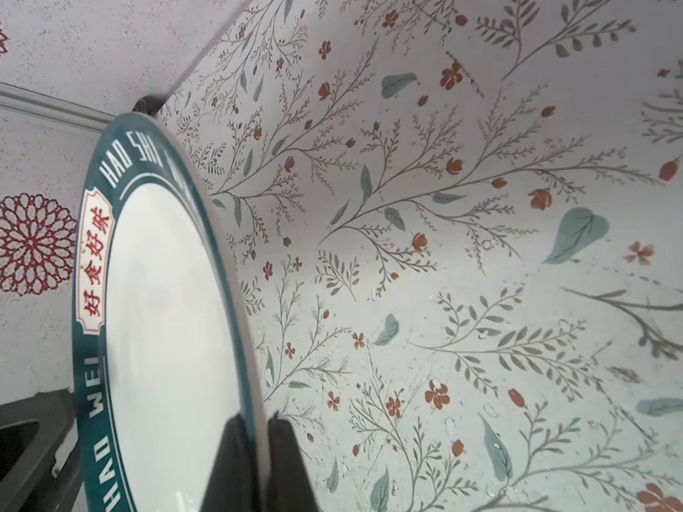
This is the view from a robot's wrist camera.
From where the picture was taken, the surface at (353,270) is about 34 centimeters away.
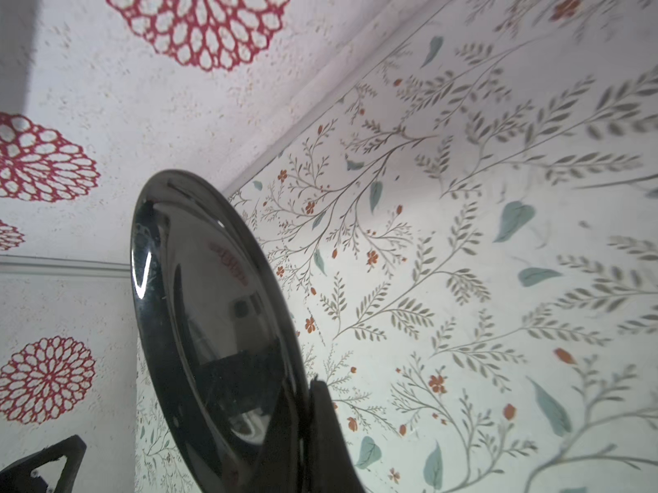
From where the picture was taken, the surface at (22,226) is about 48 centimeters away.
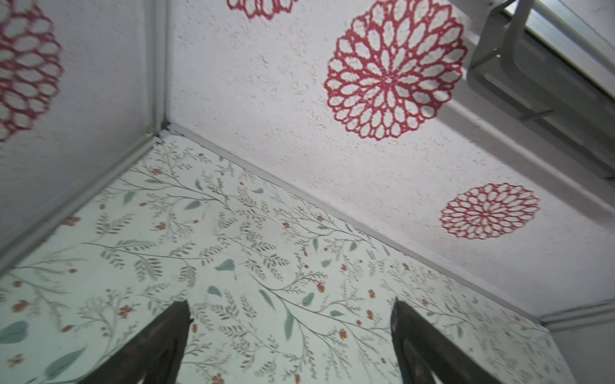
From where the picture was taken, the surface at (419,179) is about 46 centimeters away.
